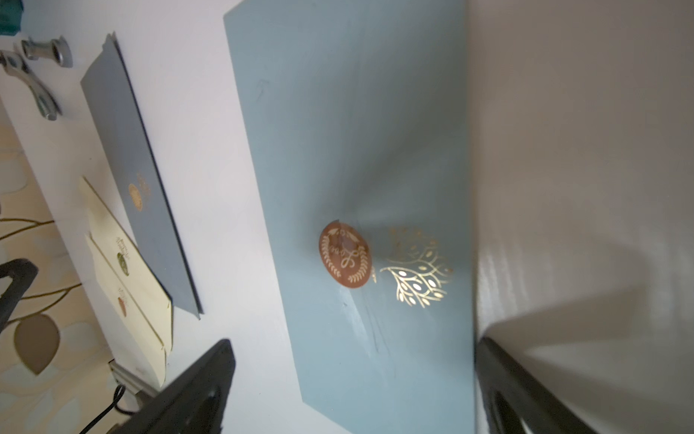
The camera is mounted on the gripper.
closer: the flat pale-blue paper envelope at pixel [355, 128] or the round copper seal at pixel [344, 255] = flat pale-blue paper envelope
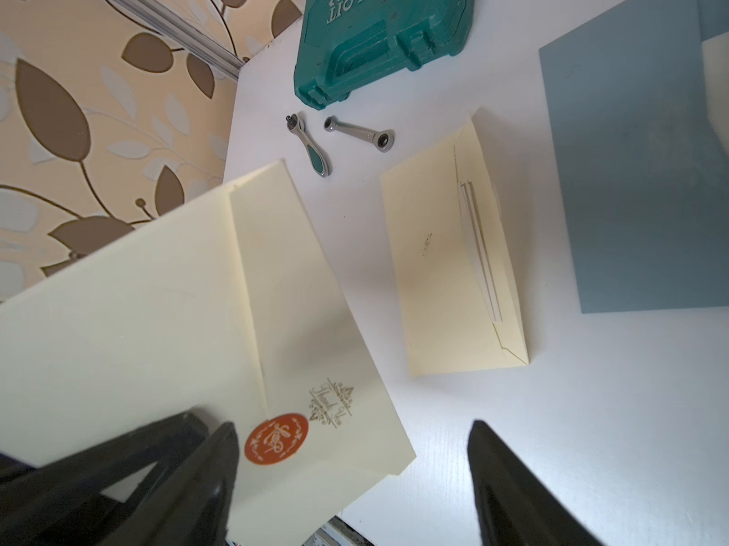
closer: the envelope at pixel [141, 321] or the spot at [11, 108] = envelope at pixel [141, 321]
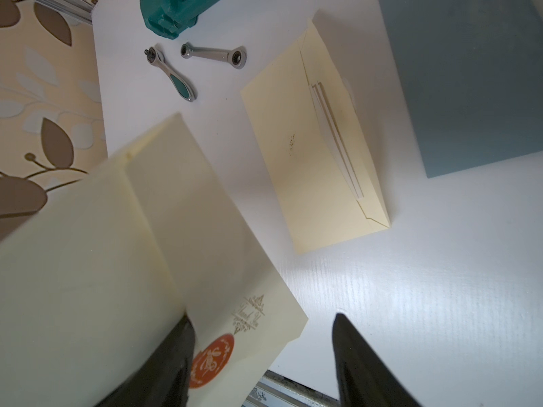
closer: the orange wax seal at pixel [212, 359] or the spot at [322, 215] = orange wax seal at pixel [212, 359]
